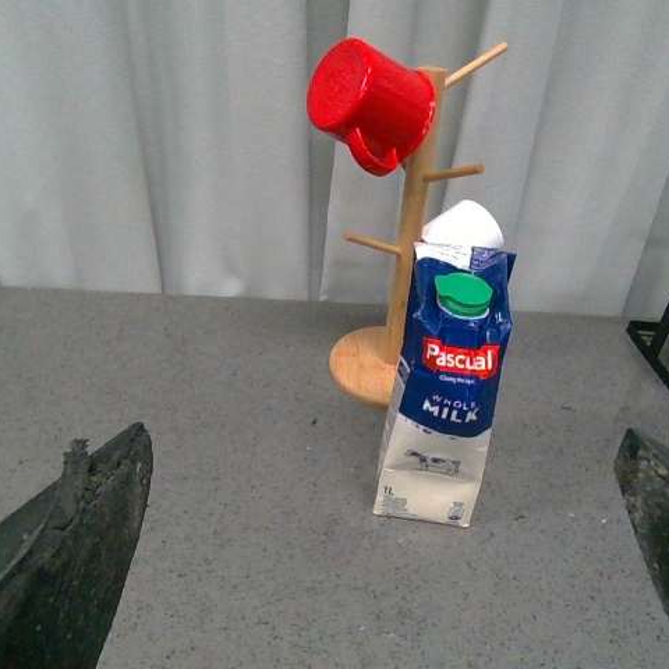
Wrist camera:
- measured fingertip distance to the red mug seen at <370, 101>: 32.7 centimeters
